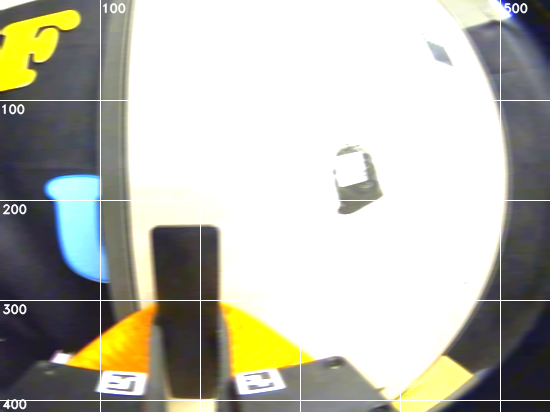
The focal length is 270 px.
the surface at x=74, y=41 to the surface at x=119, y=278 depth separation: 237 millimeters
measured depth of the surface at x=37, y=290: 409 millimeters
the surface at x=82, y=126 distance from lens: 447 millimeters
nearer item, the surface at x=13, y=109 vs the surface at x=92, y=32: the surface at x=13, y=109
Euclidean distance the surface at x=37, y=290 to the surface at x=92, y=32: 782 millimeters
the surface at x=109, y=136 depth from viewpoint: 147 millimeters
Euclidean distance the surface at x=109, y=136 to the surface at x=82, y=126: 454 millimeters
